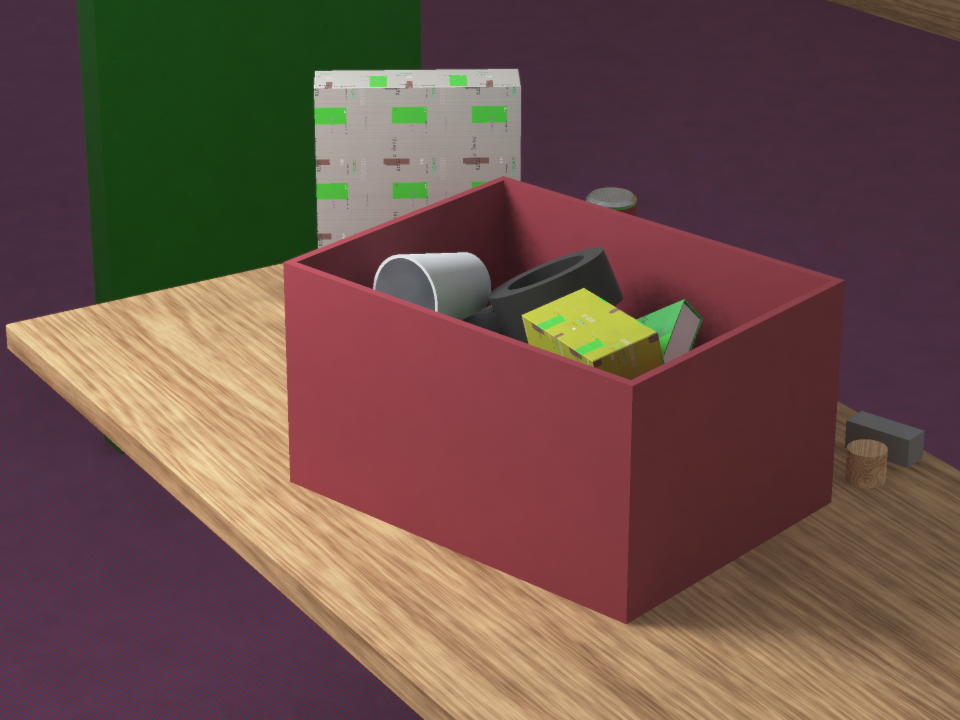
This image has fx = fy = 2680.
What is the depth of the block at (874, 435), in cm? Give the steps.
True span ≈ 7.5 cm
Opposite edges: (846, 427), (922, 451)
Span in the image = √((922 - 846)² + (451 - 427)²) = 80 px
Depth = focal length · true span / span in the image = 2680 · 7.5 / 80 = 251.2 cm
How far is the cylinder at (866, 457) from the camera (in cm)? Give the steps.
True span ≈ 4.6 cm
Opposite edges: (864, 487), (868, 439)
Span in the image = √((868 - 864)² + (487 - 439)²) = 48 px
Depth = focal length · true span / span in the image = 2680 · 4.6 / 48 = 256.8 cm
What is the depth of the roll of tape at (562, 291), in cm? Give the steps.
True span ≈ 11.2 cm
Opposite edges: (498, 319), (612, 270)
Span in the image = √((612 - 498)² + (319 - 270)²) = 124 px
Depth = focal length · true span / span in the image = 2680 · 11.2 / 124 = 242.1 cm
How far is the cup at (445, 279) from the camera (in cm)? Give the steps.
True span ≈ 10.1 cm
Opposite edges: (386, 259), (488, 294)
Span in the image = √((488 - 386)² + (294 - 259)²) = 108 px
Depth = focal length · true span / span in the image = 2680 · 10.1 / 108 = 250.6 cm
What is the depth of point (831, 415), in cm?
241.2
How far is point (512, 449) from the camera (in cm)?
227.7
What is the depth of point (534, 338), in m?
2.328
